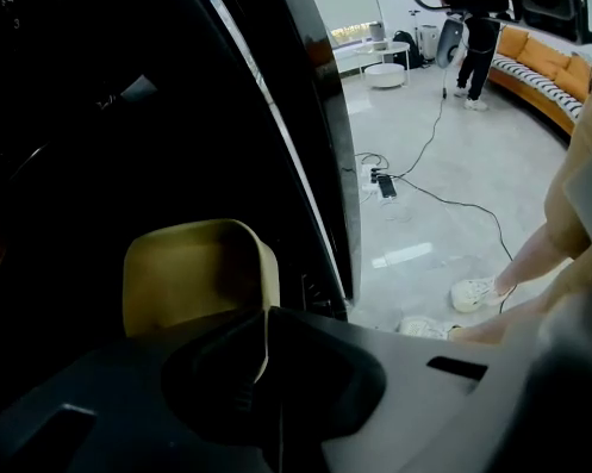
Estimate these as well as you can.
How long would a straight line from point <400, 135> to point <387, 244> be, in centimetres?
103.6

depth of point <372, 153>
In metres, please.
1.341

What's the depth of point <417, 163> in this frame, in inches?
45.5

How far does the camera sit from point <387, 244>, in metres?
0.986

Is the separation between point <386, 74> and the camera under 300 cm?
Yes

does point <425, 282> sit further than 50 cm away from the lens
Yes

